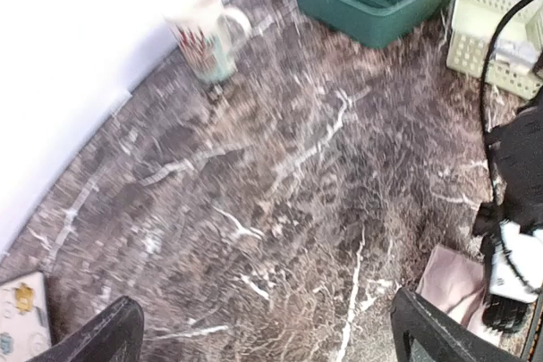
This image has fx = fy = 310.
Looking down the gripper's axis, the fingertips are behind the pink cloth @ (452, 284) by 12.4 cm.
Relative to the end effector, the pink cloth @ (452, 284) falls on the right.
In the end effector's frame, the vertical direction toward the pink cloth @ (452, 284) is down.
